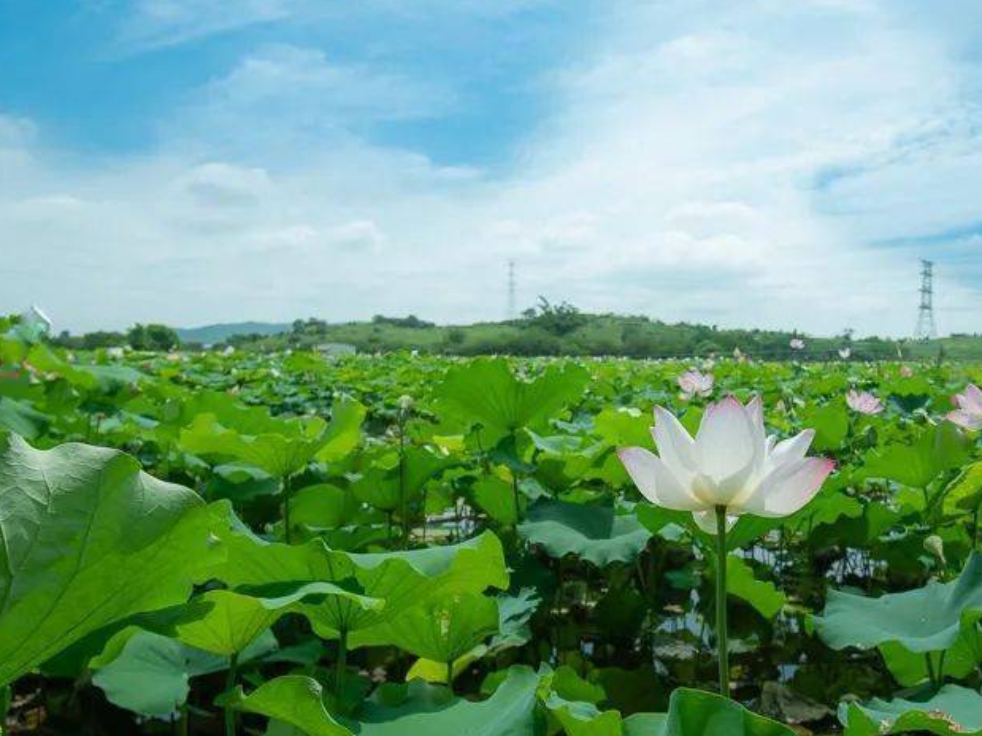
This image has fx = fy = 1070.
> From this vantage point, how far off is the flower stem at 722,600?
The depth is 113.1 cm.
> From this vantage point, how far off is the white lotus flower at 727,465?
The depth is 111.6 cm.
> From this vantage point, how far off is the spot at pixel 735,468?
The depth is 111.6 cm.
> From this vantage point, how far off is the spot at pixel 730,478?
The depth is 111.9 cm.
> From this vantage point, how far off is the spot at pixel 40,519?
The depth is 78.4 cm.
